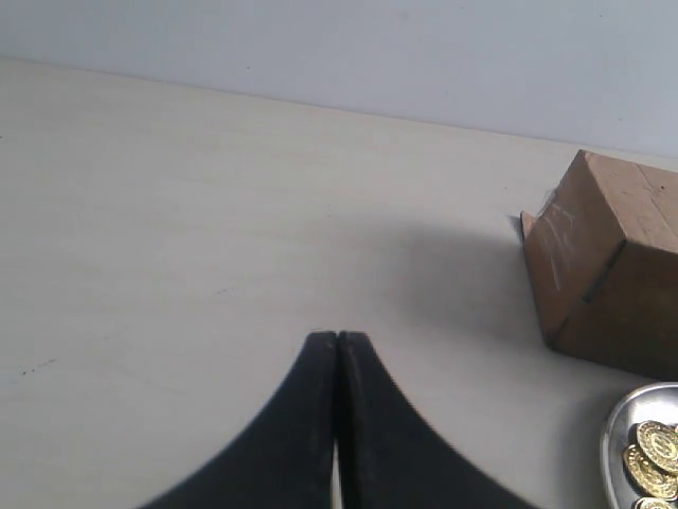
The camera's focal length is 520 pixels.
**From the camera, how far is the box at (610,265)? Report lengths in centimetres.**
33.7

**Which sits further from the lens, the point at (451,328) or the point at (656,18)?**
point at (656,18)

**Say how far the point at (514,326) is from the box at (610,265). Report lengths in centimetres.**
9.2

